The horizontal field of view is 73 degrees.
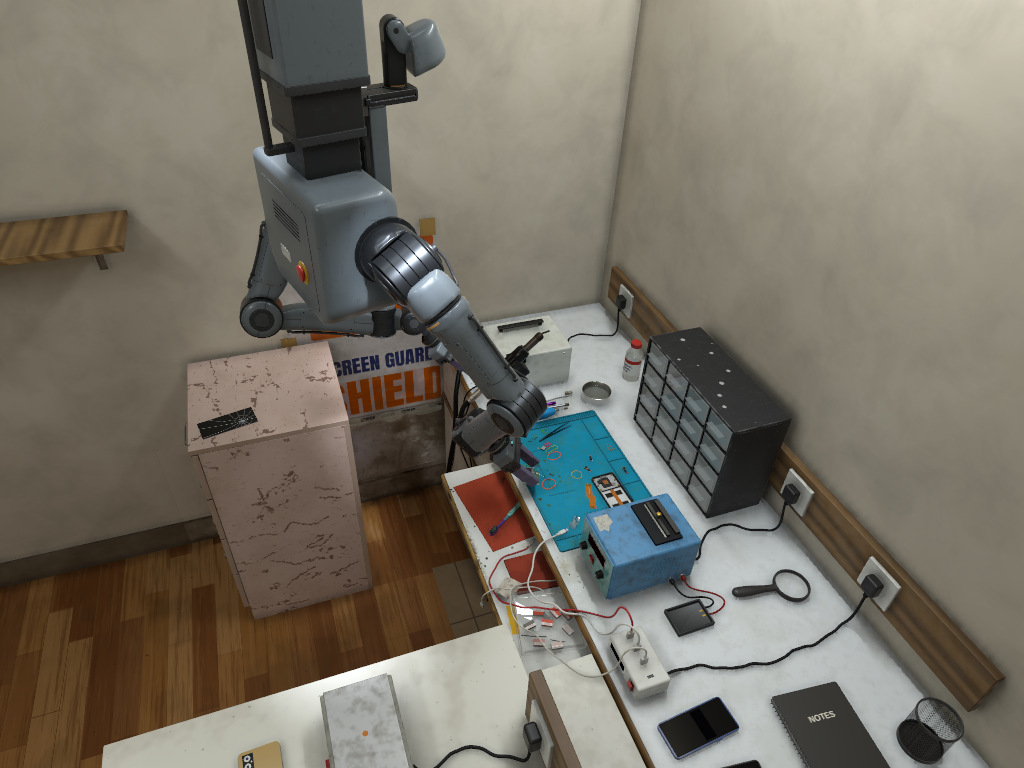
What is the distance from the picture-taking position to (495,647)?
4.603 ft

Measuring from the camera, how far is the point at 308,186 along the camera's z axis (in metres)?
1.237

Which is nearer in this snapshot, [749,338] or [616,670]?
[616,670]

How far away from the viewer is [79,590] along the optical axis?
94.30 inches

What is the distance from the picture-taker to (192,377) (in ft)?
6.779

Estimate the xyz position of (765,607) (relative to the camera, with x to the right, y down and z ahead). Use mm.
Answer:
(574, 506, 1570)

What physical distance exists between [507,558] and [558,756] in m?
0.622

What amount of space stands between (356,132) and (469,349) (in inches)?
17.27

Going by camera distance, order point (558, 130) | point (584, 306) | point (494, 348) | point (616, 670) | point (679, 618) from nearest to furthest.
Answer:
point (494, 348), point (616, 670), point (679, 618), point (558, 130), point (584, 306)

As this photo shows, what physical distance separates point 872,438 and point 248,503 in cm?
163.2

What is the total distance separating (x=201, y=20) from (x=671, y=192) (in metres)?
1.264

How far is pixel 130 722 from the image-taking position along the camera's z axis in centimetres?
205.7

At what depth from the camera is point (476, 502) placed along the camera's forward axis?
1.849m

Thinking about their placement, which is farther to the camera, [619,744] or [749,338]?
[749,338]

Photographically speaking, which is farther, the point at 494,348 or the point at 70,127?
the point at 70,127

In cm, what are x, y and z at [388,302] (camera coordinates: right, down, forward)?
(-24.6, -16.3, 138.4)

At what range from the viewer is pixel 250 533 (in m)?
2.084

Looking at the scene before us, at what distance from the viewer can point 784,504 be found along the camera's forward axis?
167.2 cm

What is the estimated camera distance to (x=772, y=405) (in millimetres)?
1658

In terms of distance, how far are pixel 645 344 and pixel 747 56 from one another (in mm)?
941

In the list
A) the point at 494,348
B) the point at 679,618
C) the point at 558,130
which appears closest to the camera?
the point at 494,348

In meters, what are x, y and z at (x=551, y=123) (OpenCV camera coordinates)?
(0.118, -0.775, 2.063)

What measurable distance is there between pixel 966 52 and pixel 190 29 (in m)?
1.585
